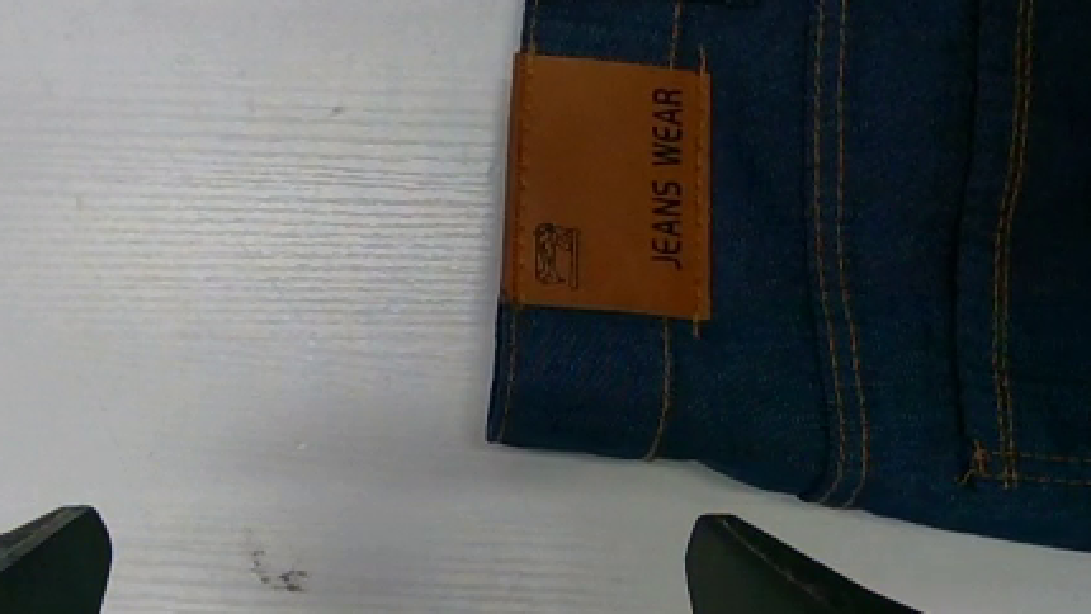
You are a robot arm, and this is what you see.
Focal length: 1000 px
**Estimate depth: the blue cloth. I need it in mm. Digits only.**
266

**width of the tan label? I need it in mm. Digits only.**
53

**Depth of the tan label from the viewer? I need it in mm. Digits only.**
254

